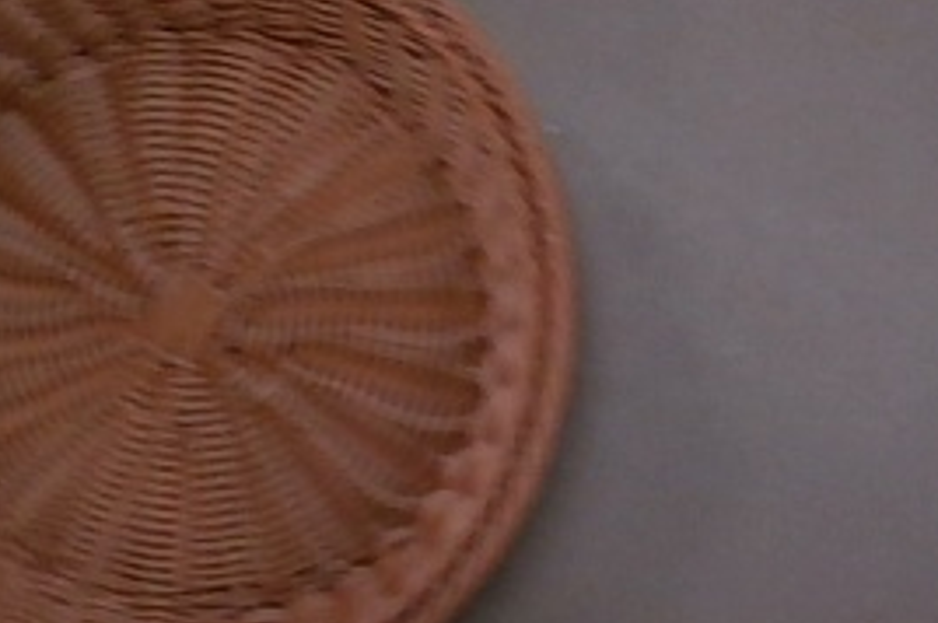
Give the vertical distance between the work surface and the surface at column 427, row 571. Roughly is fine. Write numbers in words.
two inches
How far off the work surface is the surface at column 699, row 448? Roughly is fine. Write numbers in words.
zero inches
